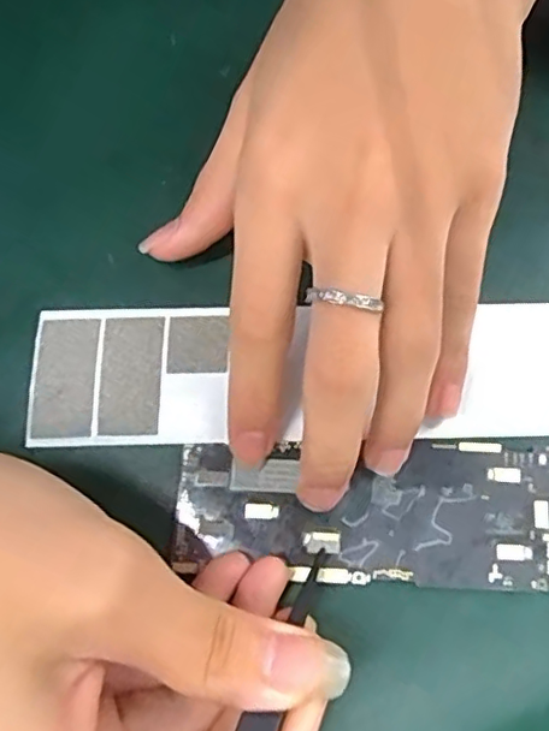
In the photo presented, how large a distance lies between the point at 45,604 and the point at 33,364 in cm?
10.4

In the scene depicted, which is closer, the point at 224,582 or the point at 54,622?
the point at 54,622

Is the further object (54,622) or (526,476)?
(526,476)

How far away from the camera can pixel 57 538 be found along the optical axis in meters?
0.164

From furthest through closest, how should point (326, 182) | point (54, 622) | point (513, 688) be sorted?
point (513, 688)
point (326, 182)
point (54, 622)

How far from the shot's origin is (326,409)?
19.3cm

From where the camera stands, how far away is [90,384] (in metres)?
0.238

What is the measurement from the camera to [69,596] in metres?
0.159

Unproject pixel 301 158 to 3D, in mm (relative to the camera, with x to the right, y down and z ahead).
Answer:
(8, -57, 183)

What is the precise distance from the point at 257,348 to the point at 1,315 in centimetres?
10.3

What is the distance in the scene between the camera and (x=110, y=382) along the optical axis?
237mm

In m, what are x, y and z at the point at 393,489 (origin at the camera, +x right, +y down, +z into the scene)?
(0.039, 0.040, 0.225)

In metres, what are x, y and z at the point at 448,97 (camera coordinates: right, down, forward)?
(0.048, -0.074, 0.180)

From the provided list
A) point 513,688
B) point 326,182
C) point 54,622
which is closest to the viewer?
point 54,622

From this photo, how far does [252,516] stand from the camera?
225mm

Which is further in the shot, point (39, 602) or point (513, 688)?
point (513, 688)

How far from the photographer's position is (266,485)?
0.747 feet

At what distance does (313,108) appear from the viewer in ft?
0.596

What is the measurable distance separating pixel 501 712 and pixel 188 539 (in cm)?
10.7

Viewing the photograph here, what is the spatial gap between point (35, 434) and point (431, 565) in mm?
135

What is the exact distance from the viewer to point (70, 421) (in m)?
0.235

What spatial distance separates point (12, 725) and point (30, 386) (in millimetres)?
114
